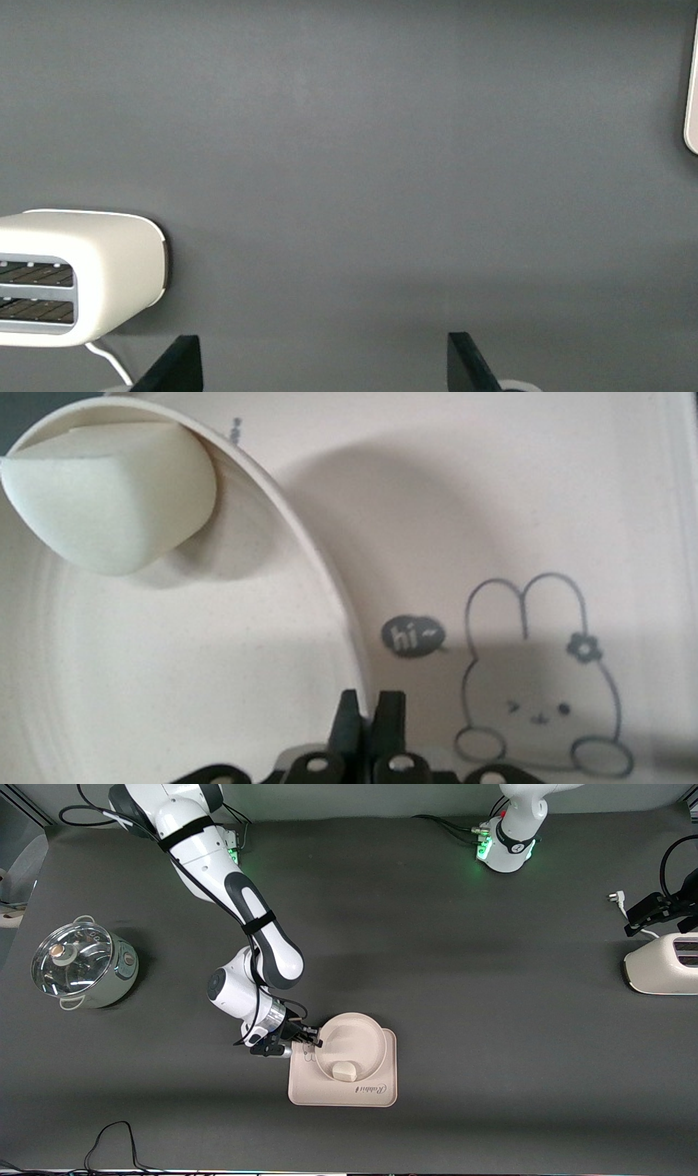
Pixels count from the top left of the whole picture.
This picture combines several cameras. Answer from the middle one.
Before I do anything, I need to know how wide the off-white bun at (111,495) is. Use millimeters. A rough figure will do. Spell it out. Fifty-six millimetres.
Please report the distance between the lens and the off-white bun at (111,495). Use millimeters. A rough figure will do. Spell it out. One hundred forty-nine millimetres.
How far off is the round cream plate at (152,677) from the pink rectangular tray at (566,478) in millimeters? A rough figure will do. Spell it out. One hundred sixty-three millimetres.
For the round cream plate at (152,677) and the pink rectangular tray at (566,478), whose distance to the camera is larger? The round cream plate.
